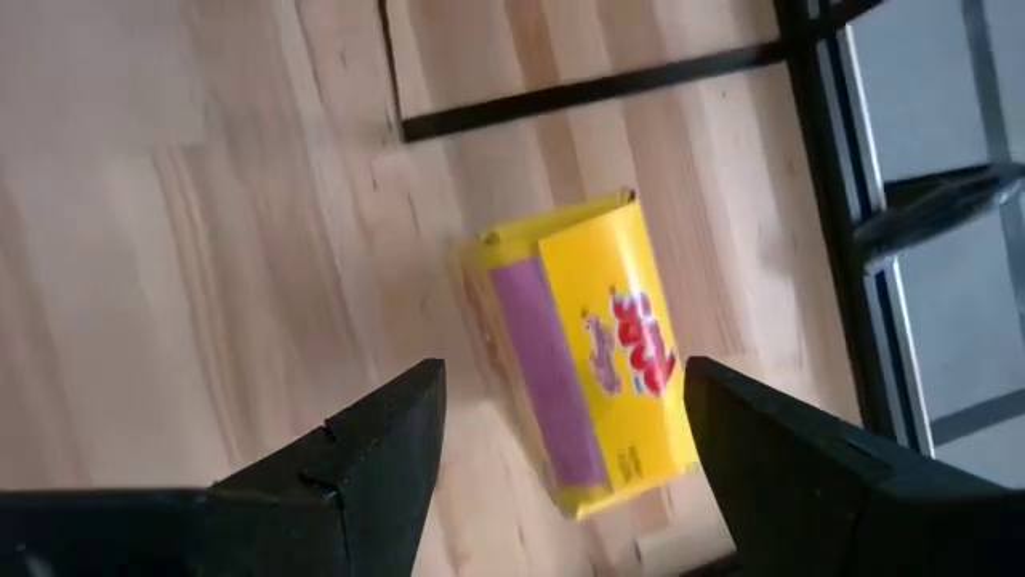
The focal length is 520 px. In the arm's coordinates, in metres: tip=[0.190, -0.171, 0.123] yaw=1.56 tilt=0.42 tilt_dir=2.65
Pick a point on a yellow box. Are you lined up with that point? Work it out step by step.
Yellow box: pixel (593, 369)
Spot straight below the gripper: (562, 370)
Error right in the image ~ 0.007 m
Error up in the image ~ 0.000 m
Image right, in the arm's axes = (cos(yaw), sin(yaw)) = (cos(1.56), sin(1.56)) = (0.011, 1.000)
Image up, in the arm's axes = (-sin(yaw), cos(yaw)) = (-1.000, 0.011)
Move = error right * image right + error up * image up = 0.007 * (0.011, 1.000) + 0.000 * (-1.000, 0.011) = (0.000, 0.007) m
Target = tip + move = (0.190, -0.171) + (0.000, 0.007) = (0.190, -0.164) m
Length of the move = sqrt(0.000**2 + 0.007**2) = 0.007 m
Lined up (within 0.02 m)? 0.007 < 0.02, so yes
